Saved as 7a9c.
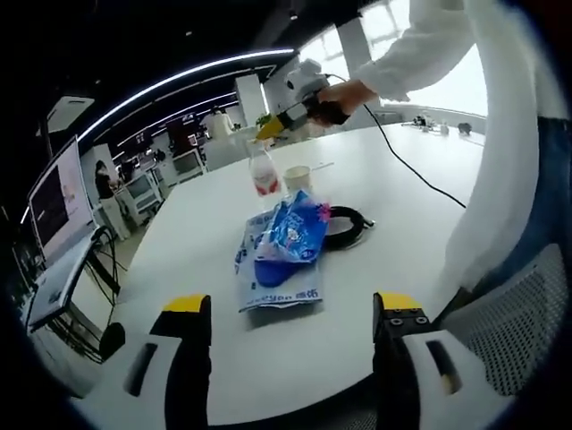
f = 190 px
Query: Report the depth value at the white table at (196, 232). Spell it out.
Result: Forty-four centimetres.
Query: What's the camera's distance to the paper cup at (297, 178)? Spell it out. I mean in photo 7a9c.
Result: Thirty-nine centimetres.
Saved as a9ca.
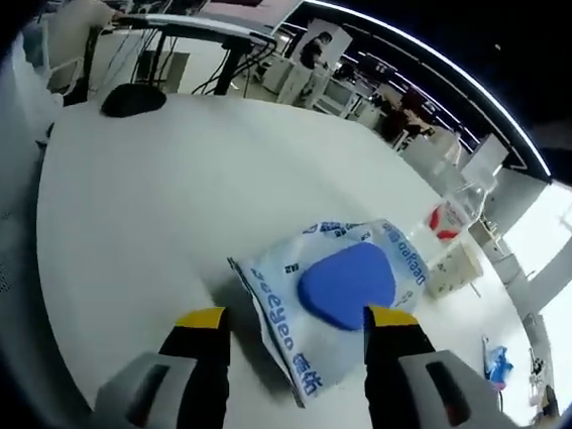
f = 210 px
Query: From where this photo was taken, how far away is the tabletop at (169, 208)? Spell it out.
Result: Sixteen centimetres.
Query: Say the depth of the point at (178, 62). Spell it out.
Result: One hundred twenty-two centimetres.
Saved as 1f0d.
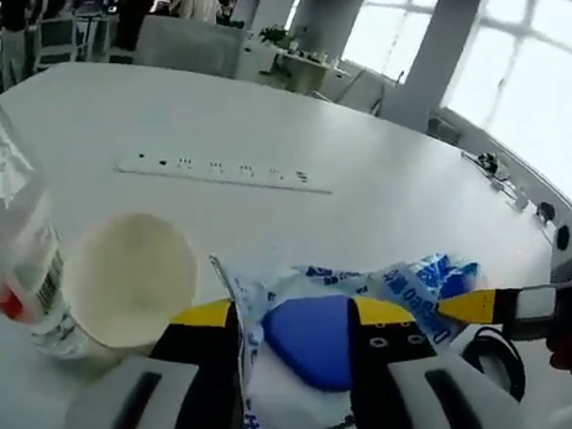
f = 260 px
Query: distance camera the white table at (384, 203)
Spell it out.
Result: Forty centimetres.
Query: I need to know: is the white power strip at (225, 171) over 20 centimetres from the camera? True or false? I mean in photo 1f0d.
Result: True.
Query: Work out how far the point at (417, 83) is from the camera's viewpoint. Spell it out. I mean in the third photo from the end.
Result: Twenty-two centimetres.
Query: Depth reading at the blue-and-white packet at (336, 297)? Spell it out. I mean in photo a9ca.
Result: Fifteen centimetres.
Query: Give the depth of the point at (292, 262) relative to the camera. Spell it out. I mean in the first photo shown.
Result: Twenty-six centimetres.
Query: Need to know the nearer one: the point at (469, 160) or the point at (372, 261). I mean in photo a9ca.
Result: The point at (372, 261).
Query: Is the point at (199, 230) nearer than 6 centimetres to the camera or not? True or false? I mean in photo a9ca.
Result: False.
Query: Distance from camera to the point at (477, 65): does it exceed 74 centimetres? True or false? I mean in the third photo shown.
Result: True.
